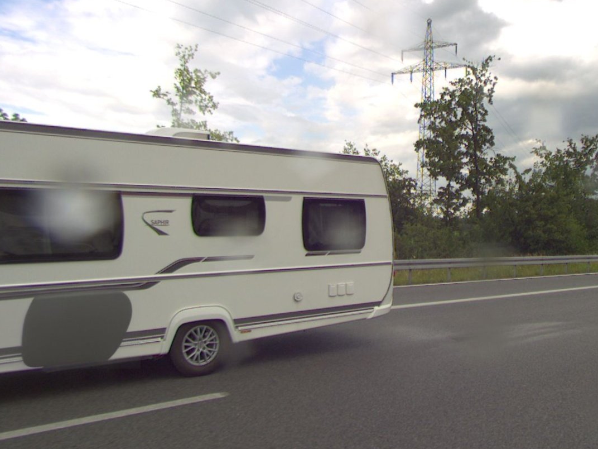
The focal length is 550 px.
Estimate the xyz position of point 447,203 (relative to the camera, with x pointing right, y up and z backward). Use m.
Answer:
(9.06, 1.23, -32.88)

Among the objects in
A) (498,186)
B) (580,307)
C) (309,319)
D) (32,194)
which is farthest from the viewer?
(498,186)

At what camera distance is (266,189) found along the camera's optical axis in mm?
6580

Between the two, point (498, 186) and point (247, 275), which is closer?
point (247, 275)

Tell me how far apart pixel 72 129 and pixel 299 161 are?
8.26ft

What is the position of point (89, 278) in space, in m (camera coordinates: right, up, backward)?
(-1.97, -0.50, -5.59)

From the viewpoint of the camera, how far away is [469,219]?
3640 cm

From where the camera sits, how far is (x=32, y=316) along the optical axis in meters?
5.30

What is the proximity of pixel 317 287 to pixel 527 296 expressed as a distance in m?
8.37

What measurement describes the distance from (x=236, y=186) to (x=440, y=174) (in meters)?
29.1

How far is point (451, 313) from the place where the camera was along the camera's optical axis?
1055 cm

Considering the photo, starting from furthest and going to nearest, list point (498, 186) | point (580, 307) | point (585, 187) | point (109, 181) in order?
point (585, 187) → point (498, 186) → point (580, 307) → point (109, 181)

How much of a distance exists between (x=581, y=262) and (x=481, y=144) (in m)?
10.7

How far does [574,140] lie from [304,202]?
141 ft

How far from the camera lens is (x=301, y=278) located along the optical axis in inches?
271

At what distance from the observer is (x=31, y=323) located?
17.4 feet

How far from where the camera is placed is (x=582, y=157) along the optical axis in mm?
41529

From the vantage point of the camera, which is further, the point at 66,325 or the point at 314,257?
the point at 314,257

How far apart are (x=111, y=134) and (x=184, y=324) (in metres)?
1.99

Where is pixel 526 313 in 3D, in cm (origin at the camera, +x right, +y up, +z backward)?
(450, -168, -1043)

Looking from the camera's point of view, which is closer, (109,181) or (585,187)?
(109,181)

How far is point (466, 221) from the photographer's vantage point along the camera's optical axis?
116ft

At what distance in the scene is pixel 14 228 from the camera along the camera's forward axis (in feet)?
17.3
